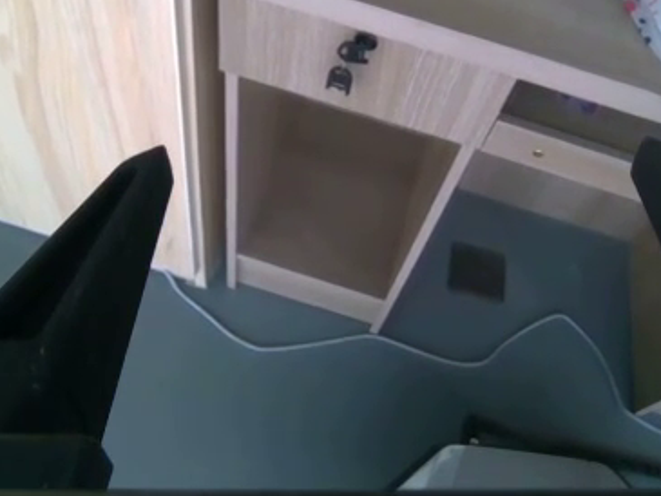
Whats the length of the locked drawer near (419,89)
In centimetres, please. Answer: 28.7 centimeters
